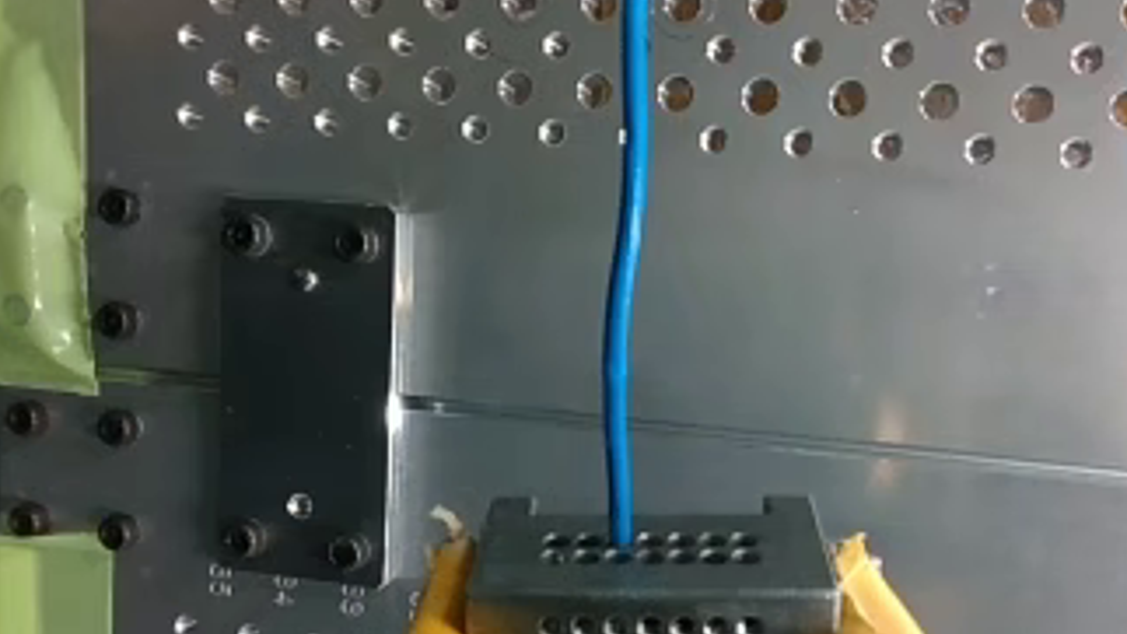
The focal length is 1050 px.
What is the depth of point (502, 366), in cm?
26.8
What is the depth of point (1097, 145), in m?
0.231
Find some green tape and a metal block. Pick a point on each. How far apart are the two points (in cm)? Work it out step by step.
Green tape: pixel (5, 26), depth ≈ 28.5 cm
Metal block: pixel (684, 611), depth ≈ 11.7 cm
Gap in the image plane ≈ 21.8 cm
Depth gap = 28.5 − 11.7 = 16.8 cm
Straight-line distance = √(gap in the image plane² + depth gap²) = √(21.8² + 16.8²) = 27.5 cm
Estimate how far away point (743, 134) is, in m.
0.247
